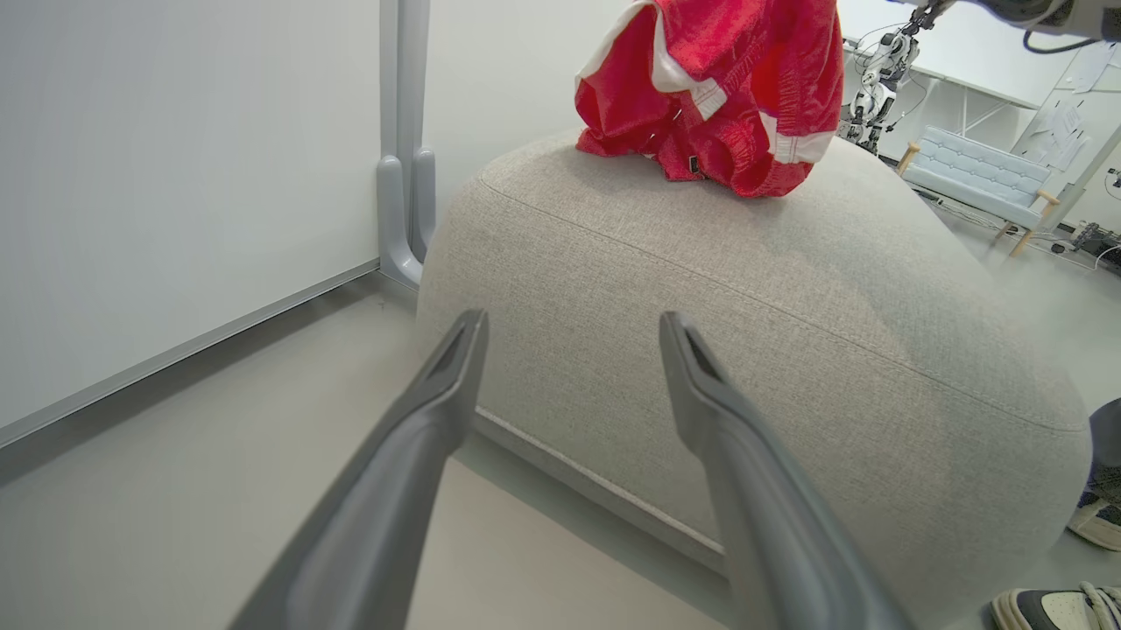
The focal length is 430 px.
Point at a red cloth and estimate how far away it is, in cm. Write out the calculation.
Location: (710, 84)
Edges: (575, 98), (842, 98)
Size in pixels = 842 - 575 = 267 px
True size ≈ 20.5 cm
Distance from the camera = focal length * true size / size in pixels = 430 * 20.5 / 267 = 33.0 cm
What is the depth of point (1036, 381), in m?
0.271
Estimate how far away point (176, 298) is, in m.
0.420
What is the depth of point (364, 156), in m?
0.554
